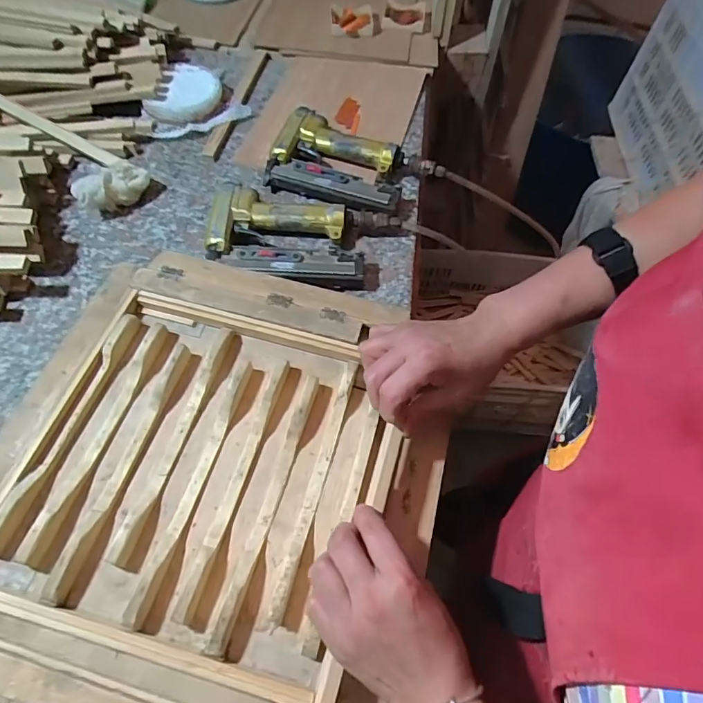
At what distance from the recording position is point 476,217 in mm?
1195

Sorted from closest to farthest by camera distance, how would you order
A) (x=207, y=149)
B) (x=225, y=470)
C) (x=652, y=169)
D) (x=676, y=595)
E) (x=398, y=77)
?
(x=676, y=595) → (x=225, y=470) → (x=207, y=149) → (x=398, y=77) → (x=652, y=169)

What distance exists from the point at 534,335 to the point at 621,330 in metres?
0.193

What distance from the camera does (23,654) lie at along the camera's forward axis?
0.308m

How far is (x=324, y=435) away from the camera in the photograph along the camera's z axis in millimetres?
421

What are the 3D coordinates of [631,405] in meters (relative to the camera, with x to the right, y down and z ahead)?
(0.112, 0.021, 0.185)

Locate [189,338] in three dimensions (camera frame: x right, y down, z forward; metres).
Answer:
(-0.165, -0.013, 0.469)

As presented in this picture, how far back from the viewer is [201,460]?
40.4 centimetres

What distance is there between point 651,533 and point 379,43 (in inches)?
34.25

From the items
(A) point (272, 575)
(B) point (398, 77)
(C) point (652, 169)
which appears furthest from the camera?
(C) point (652, 169)

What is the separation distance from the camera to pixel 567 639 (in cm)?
20.6

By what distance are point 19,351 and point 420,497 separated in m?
0.448

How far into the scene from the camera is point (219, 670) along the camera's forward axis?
0.318 metres

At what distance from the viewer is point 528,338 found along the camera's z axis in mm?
387

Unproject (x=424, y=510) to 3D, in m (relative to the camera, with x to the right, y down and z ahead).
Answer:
(0.065, 0.141, 0.410)

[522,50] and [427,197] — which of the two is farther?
[427,197]

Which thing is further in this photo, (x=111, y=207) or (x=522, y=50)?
(x=522, y=50)

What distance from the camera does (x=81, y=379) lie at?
434mm

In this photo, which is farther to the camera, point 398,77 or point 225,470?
point 398,77

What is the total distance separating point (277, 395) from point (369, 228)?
276mm

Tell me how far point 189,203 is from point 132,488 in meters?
0.389

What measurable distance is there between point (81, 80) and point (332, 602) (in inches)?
29.41

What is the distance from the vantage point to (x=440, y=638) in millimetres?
297
